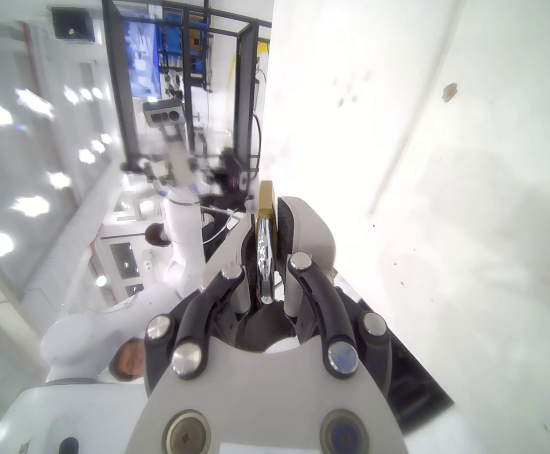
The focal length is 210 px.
> how far apart the spot at (82, 102) and the lock at (267, 201)
Answer in a sentence.
The distance from the spot at (82, 102) to the lock at (267, 201) is 5.722m.
> Depth to the lock at (267, 201), please. Answer in a sentence.
Judging by eye, the lock at (267, 201) is 0.108m from the camera.
> For this image, is the spot at (347, 187) less than 0.2m away from the camera? Return a boolean.
False
> Work out whether the spot at (47, 140) or the spot at (366, 270) is the more distant one. Answer in a sentence.
Between the spot at (47, 140) and the spot at (366, 270), the more distant from the lens is the spot at (47, 140).
> Find the distance between the spot at (82, 102) and the camera. Answer in a sentence.
The distance from the camera to the spot at (82, 102) comes out to 3.799m.
> How far is the spot at (47, 140) away from the spot at (366, 270)? Answer in a sentence.
The real-world distance between the spot at (47, 140) and the spot at (366, 270) is approximately 5.464m.
> Between the spot at (347, 187) and the spot at (206, 117), what's the distance? Answer in a sentence.
The direct distance between the spot at (347, 187) and the spot at (206, 117) works out to 4.157m.
> Please tell me the depth of the spot at (206, 117) as seen from the camera. Answer in a sentence.
The camera is separated from the spot at (206, 117) by 3.769m.
